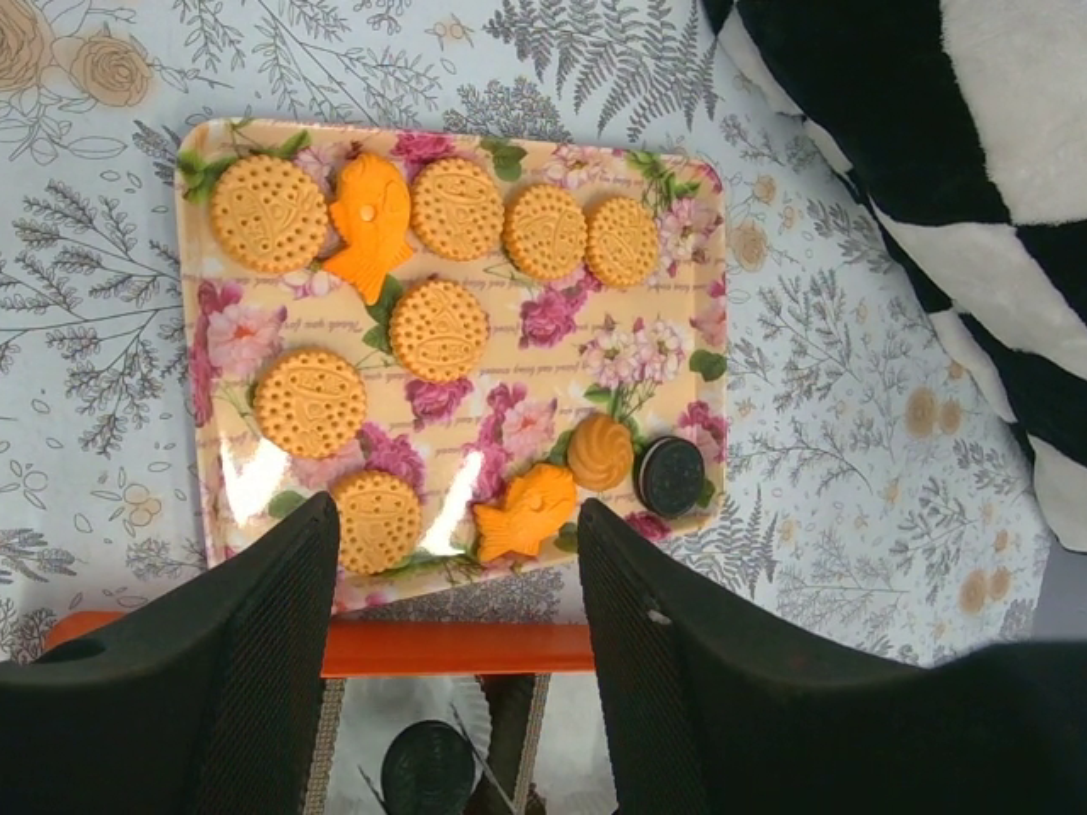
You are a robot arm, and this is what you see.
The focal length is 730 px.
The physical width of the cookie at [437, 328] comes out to five centimetres.
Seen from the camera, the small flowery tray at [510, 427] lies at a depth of thirty-eight centimetres.
